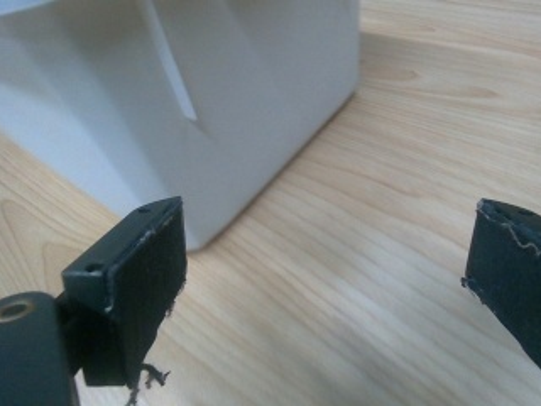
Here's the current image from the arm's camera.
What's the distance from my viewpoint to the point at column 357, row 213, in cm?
I'd estimate 17.3 cm.
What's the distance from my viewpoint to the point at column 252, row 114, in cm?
I'd estimate 15.7 cm.
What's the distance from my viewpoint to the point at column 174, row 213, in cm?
I'd estimate 9.0 cm.
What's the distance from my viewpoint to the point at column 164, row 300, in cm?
I'd estimate 8.4 cm.
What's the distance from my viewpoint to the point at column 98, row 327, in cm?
I'd estimate 6.4 cm.
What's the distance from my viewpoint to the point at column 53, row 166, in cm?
I'd estimate 22.4 cm.
